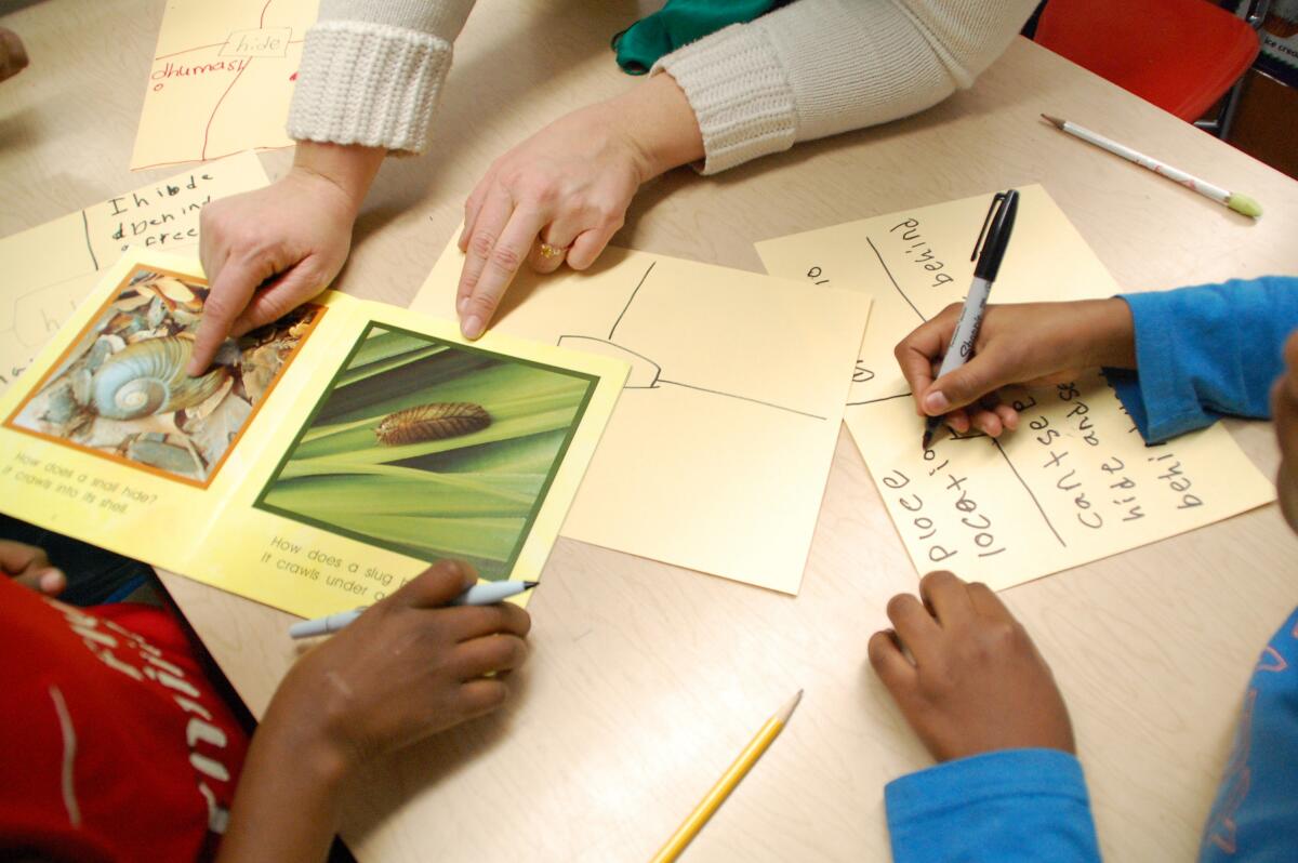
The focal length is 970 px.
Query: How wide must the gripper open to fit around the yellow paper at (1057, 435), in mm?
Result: 223 mm
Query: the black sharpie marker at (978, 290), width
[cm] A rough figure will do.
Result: 1 cm
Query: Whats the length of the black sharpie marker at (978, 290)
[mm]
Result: 136 mm
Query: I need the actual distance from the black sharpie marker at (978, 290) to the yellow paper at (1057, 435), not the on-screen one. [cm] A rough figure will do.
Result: 9 cm
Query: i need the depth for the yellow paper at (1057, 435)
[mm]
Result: 493 mm
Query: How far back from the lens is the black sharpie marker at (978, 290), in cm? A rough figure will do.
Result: 48 cm
